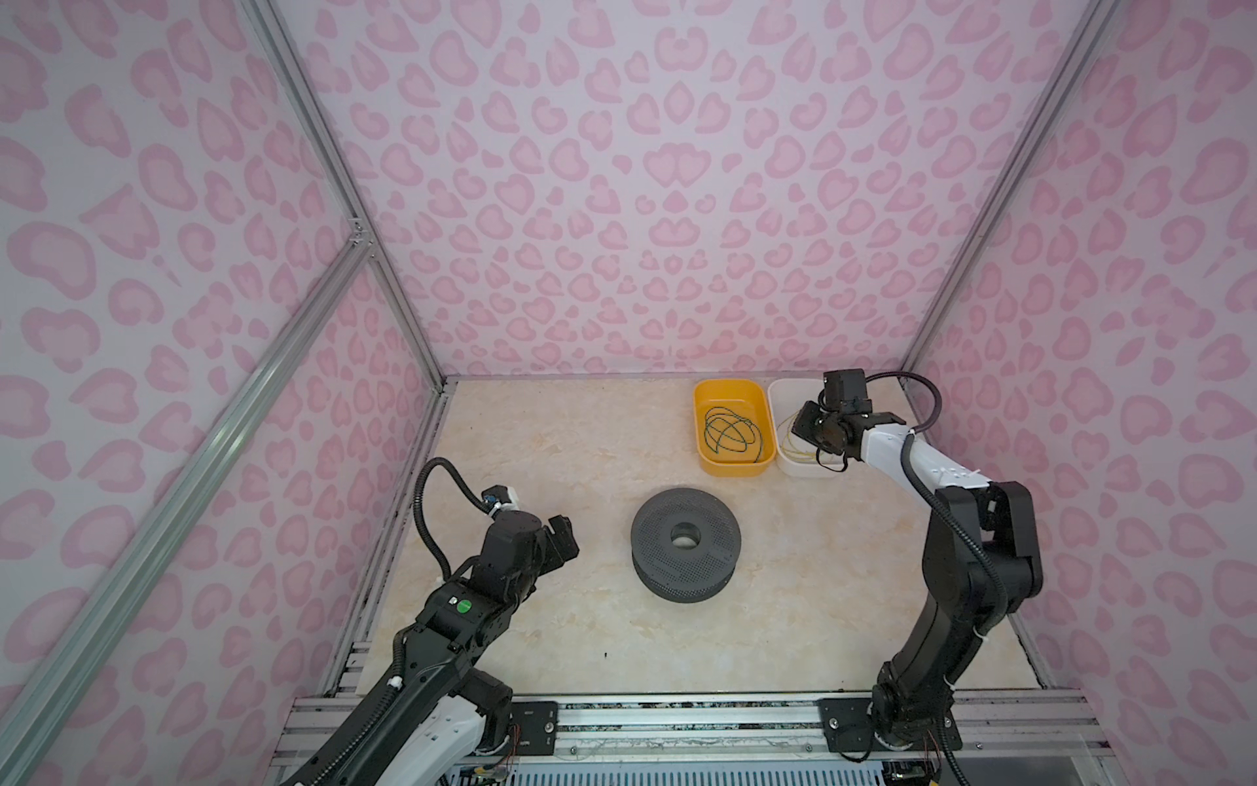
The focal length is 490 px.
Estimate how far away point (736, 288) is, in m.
1.077
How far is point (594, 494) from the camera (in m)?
1.025
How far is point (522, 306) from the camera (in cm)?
111.2
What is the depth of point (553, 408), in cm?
118.1
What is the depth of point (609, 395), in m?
1.197
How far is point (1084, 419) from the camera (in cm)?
77.8
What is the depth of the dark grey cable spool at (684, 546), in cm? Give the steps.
Opposite edges: (628, 546), (741, 546)
Actual size ≈ 20.1 cm
Size in the image = 741 − 628 = 113 px
Distance from the camera = focal length × actual size ÷ size in the image = 490 × 20.1 ÷ 113 = 87.2 cm
